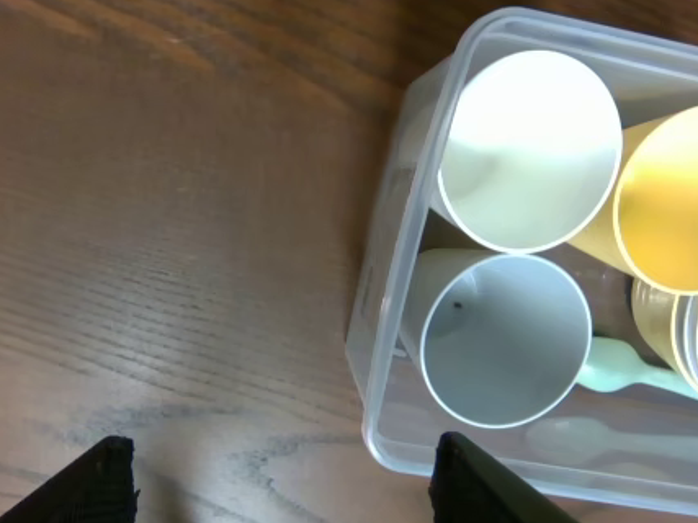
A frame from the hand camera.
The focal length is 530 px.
**Say how far the tool tip is from the container seen at (666, 75). A rough figure will do. Answer in a sentence.**
It measures 22 cm.

